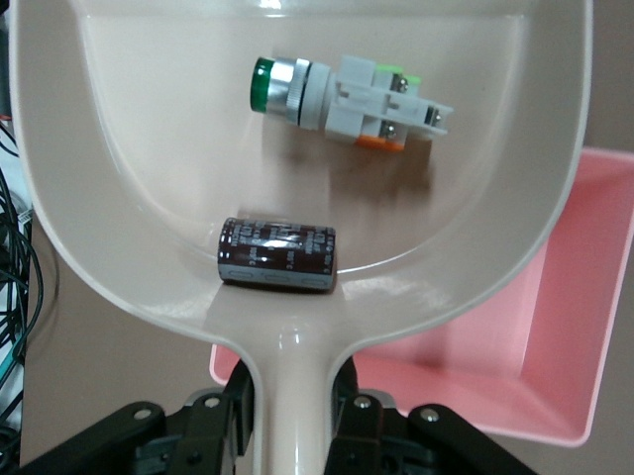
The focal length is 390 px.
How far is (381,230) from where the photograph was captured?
7.85 inches

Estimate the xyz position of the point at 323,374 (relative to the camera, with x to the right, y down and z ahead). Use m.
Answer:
(0.001, 0.047, 0.136)

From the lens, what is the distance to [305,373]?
5.39 inches

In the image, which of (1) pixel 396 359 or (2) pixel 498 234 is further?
(1) pixel 396 359

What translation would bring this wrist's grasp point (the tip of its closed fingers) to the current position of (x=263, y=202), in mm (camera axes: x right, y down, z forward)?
(-19, -83, 36)

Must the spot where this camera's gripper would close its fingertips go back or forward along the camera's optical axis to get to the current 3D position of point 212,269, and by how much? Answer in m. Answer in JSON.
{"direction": "forward", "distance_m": 0.027}

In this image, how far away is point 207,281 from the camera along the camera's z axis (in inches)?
7.12

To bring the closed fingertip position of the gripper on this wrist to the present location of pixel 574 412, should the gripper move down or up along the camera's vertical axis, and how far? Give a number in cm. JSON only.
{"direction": "down", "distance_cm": 7.5}

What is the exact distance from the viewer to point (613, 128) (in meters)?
0.395

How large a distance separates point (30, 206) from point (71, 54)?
13.10 inches

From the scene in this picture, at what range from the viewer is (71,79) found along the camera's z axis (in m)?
0.181

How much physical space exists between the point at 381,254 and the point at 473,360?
281 mm

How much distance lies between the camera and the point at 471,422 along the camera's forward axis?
333 millimetres

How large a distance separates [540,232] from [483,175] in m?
0.050

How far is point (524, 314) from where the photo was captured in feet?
1.328

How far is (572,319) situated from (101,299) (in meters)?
0.479

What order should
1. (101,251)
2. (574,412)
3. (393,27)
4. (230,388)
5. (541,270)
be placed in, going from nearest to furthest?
(230,388) < (101,251) < (393,27) < (574,412) < (541,270)

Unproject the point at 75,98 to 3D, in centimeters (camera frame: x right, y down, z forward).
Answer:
(-11.7, -6.9, 18.2)

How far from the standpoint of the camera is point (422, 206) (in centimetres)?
19.7

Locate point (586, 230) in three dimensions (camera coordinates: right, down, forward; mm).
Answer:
(234, -10, 333)

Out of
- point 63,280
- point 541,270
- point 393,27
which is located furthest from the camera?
point 63,280

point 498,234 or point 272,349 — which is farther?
point 498,234

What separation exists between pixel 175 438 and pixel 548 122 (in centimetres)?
18.7

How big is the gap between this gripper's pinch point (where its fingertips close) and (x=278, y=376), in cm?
3.1

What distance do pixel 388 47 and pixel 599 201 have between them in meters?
0.251

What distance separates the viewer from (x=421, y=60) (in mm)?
191

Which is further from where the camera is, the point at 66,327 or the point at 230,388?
the point at 66,327
